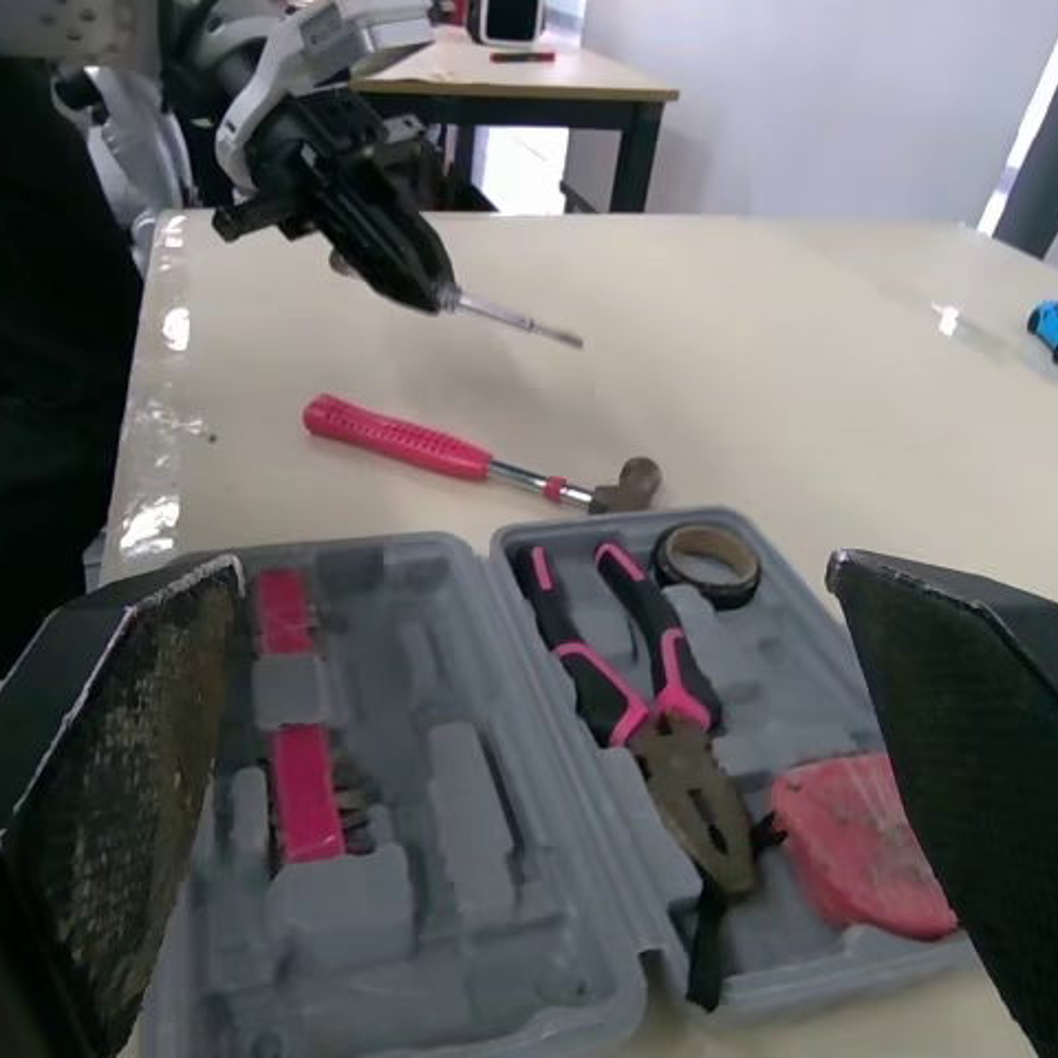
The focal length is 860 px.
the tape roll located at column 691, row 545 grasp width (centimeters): 4.2
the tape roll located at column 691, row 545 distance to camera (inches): 13.7
